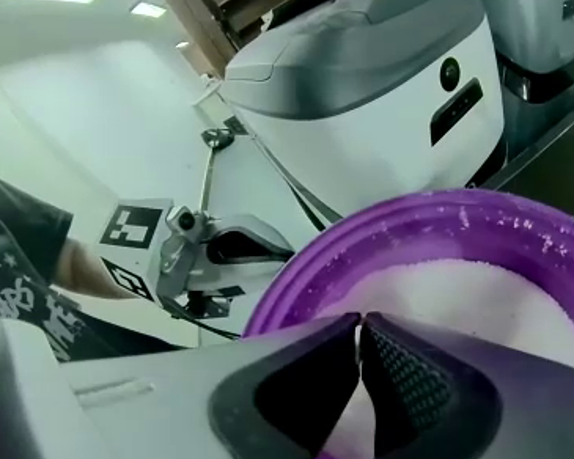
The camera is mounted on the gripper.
Is the point at (338, 51) more distant from the camera than 9 centimetres? True or false? Answer: True.
From the point at (346, 65), how far is the point at (315, 14) in cm? Answer: Around 11.6 centimetres.
The point at (205, 173) or the point at (401, 381): which one is nearer the camera? Answer: The point at (401, 381).
Need depth of the point at (299, 55) from the camera. In cm, please. Answer: Around 25.3 centimetres.
Find the distance between the point at (202, 2) and the camera. In cm, please. Answer: Around 85.5 centimetres.
Tell me how far into the scene the point at (346, 65) sits, measured from the camera. In cm, please. Answer: Around 23.8 centimetres.
